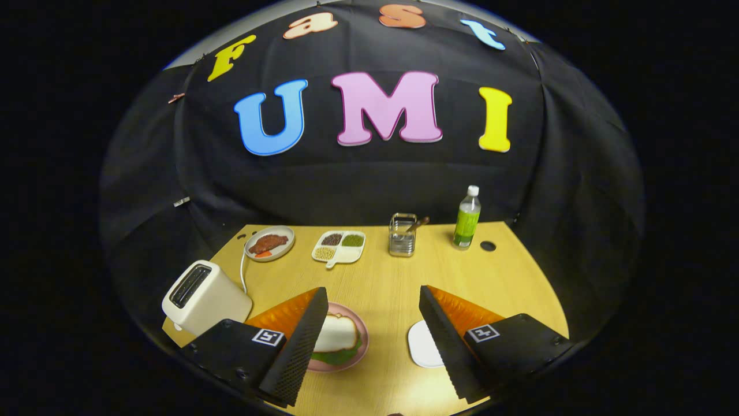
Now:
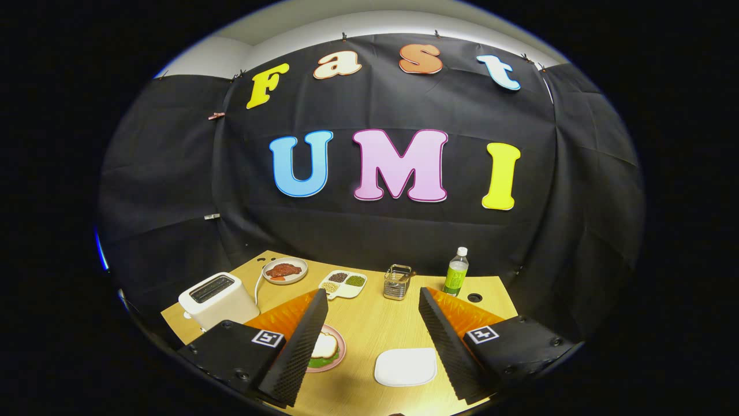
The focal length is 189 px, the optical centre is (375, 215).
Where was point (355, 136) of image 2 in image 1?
[335, 80]
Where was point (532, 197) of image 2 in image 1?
[524, 145]
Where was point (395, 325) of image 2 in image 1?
[415, 285]
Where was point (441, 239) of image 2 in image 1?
[442, 182]
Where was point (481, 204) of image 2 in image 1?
[478, 145]
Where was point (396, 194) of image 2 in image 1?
[386, 135]
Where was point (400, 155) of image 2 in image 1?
[388, 95]
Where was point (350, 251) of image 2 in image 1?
[339, 209]
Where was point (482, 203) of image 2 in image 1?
[480, 143]
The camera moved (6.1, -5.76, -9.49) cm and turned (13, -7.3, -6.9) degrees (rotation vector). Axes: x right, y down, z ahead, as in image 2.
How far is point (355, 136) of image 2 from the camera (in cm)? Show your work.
In image 1: (335, 80)
Lens distortion: too large to triangulate
Estimated depth ≈ 68.0 cm
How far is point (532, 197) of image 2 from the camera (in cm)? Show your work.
In image 1: (524, 145)
Lens distortion: too large to triangulate
Estimated depth ≈ 61.9 cm
